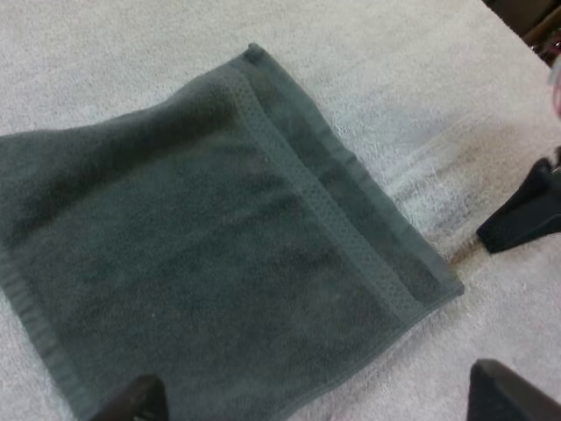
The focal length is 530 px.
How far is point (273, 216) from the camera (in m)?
0.382
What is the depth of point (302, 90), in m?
0.451
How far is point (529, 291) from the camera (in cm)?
44.1
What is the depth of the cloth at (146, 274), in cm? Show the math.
Actual size ≈ 26.0 cm
Edges: (33, 342), (351, 154)
Size in the image = √((351 - 33)² + (342 - 154)²) = 369 px
Distance from the camera = focal length · actual size / size in the image = 530 · 26.0 / 369 = 37.3 cm
